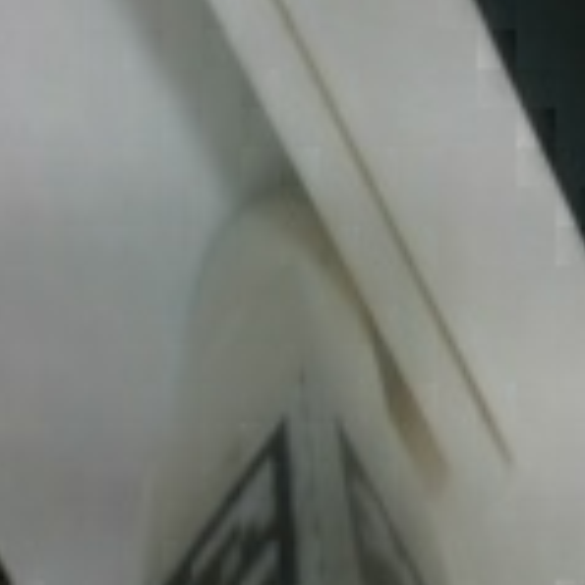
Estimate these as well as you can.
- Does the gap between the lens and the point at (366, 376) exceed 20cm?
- no
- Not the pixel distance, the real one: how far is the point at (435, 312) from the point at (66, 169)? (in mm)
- My estimate is 65mm.
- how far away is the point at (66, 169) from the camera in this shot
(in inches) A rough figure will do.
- The depth is 5in.
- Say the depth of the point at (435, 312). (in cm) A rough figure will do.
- 12cm.
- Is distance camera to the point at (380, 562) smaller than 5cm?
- no
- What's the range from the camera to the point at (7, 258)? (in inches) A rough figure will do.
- Depth: 5in.
